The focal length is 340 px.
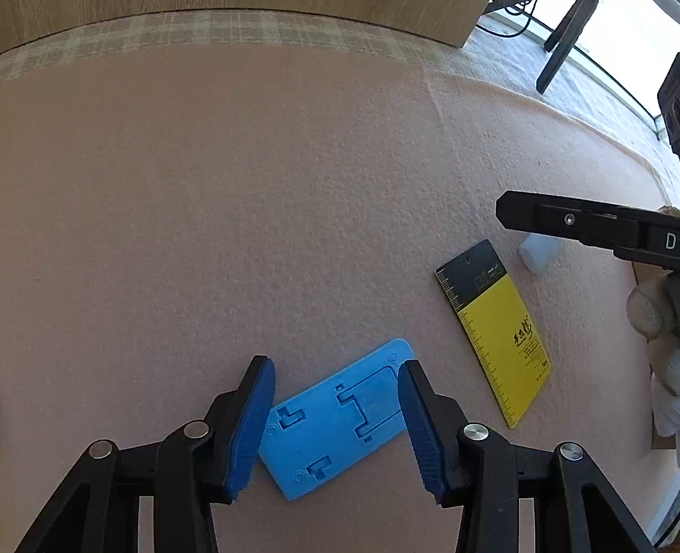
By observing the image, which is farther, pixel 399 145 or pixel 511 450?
pixel 399 145

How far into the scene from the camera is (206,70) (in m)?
0.157

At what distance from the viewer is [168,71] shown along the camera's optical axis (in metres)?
0.149

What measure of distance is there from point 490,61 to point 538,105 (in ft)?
0.218

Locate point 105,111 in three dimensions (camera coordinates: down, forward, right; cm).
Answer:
(-8.8, 13.1, -12.5)

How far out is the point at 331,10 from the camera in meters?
0.200

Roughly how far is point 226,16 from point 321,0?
72 millimetres

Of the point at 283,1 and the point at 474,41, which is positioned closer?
the point at 283,1

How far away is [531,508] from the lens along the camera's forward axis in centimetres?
14.5

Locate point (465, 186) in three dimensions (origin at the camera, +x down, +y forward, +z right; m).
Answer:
(-0.055, 0.189, 0.076)

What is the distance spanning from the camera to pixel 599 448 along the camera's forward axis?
176 mm

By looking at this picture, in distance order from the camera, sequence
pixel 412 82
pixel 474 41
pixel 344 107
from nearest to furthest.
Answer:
pixel 344 107 < pixel 412 82 < pixel 474 41

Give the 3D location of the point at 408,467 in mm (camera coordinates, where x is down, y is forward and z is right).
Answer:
(86, 132, 31)

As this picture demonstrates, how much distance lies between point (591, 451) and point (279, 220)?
266 millimetres

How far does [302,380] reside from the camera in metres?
0.129

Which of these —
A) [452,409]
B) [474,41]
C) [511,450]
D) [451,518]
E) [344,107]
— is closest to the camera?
[511,450]

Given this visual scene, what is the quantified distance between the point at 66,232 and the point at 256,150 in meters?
0.099

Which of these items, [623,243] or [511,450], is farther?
[623,243]

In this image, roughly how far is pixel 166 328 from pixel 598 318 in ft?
0.940

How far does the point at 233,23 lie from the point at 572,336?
12.55 inches

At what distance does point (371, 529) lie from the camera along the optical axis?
11.8cm

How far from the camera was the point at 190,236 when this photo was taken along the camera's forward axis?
0.130m

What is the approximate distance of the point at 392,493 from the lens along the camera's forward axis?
126 mm
